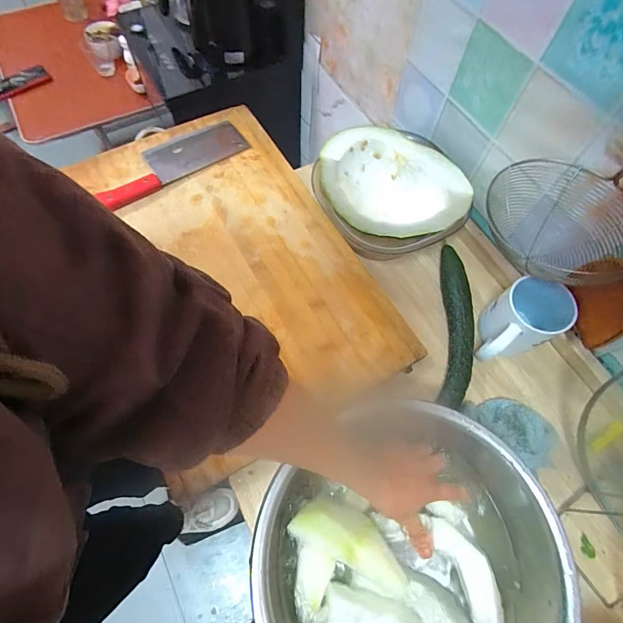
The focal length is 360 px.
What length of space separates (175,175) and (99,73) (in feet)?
2.81

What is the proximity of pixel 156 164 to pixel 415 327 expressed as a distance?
18.90 inches

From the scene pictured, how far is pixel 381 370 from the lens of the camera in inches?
19.20

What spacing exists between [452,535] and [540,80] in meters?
0.51

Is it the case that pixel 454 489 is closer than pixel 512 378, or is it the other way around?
pixel 454 489

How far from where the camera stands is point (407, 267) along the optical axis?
1.840 ft

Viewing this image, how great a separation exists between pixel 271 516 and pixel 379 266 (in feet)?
1.21

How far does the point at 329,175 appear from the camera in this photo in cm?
50.7

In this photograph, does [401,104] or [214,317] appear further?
[401,104]

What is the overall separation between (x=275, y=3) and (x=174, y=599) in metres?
1.47

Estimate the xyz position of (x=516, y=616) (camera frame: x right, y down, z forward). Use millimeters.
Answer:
(204, 303, 363)

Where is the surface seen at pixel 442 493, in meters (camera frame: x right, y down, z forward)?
(0.145, 0.201, 0.403)

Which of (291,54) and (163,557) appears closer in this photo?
(291,54)

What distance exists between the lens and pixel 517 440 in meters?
0.44

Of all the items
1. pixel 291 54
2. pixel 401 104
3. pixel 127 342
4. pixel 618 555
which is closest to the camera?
pixel 127 342

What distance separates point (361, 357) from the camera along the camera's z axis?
1.624ft

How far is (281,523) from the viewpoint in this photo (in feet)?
1.28

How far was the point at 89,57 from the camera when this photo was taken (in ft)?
3.71

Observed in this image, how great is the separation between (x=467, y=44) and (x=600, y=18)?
169mm

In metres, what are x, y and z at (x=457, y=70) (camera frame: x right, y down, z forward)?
(0.198, -0.326, 0.494)

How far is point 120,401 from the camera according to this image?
0.16 m

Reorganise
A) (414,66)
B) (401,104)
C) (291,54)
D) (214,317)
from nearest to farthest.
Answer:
(214,317)
(414,66)
(401,104)
(291,54)

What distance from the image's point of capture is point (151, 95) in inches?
41.19
